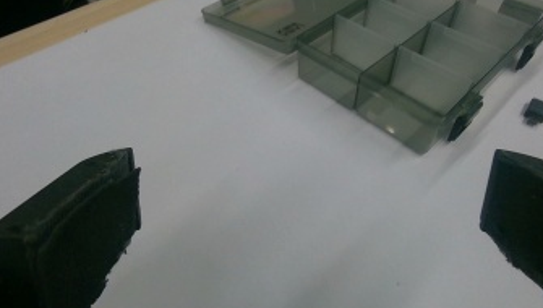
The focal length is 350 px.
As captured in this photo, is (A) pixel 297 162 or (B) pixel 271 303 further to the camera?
(A) pixel 297 162

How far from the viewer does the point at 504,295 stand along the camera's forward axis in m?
0.196

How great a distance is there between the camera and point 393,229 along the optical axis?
22.2cm

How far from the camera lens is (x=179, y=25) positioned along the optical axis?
1.228ft

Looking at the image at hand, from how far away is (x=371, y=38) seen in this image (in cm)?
28.2

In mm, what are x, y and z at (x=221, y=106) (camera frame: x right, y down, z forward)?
(-42, -40, 296)

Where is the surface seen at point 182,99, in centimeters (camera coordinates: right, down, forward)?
(-7.7, -4.7, 30.4)

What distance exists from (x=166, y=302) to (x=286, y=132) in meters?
0.143

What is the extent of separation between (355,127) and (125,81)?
21.0cm

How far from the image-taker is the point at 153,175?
25.6 centimetres

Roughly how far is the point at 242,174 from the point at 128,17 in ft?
0.847

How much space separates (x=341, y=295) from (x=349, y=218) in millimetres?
49

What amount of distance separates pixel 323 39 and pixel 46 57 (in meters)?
0.274

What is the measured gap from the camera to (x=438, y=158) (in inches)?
9.98

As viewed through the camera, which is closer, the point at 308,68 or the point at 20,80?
the point at 308,68

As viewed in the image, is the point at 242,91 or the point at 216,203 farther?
the point at 242,91

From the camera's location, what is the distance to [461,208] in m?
0.229

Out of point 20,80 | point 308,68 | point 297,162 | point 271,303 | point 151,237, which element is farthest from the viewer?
point 20,80

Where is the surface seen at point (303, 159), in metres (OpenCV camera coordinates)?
(0.024, 0.004, 0.258)

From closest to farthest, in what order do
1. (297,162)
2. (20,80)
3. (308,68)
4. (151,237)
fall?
(151,237) < (297,162) < (308,68) < (20,80)

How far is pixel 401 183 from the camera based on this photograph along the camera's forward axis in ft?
0.794

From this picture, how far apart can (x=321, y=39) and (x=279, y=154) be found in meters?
0.117

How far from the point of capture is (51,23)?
407mm
